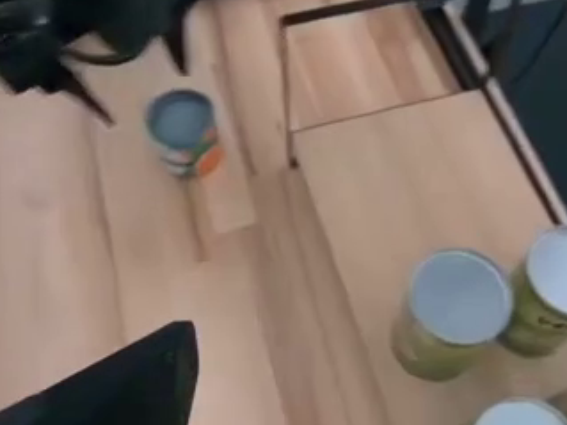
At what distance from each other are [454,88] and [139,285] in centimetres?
38.6

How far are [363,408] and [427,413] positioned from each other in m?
0.063

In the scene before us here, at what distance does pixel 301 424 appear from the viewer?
0.464 metres

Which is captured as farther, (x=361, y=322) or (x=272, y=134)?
(x=272, y=134)

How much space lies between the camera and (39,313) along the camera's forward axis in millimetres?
524

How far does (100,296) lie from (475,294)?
0.330 metres

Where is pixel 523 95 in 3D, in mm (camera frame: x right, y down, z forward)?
(718, -351, 1694)

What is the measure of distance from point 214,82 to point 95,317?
27.8 centimetres

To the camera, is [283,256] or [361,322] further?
[283,256]

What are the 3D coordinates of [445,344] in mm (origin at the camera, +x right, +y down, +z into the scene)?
(102, 83, 355)

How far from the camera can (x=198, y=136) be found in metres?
0.544

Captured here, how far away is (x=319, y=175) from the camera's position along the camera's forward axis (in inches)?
20.82

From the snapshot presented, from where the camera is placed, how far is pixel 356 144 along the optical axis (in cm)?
54.3

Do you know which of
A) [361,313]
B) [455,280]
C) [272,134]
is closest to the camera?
[455,280]

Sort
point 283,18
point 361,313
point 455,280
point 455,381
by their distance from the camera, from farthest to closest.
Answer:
point 283,18
point 361,313
point 455,381
point 455,280

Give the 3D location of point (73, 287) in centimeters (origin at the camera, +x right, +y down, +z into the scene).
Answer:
(-18.5, 6.7, 53.5)

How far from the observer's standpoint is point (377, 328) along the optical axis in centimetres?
45.7

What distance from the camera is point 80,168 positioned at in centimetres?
59.8

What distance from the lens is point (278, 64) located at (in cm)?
65.6

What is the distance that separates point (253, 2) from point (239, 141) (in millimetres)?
200

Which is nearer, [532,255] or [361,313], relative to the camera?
[532,255]

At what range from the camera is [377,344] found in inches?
17.74

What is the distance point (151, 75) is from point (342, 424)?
16.45 inches
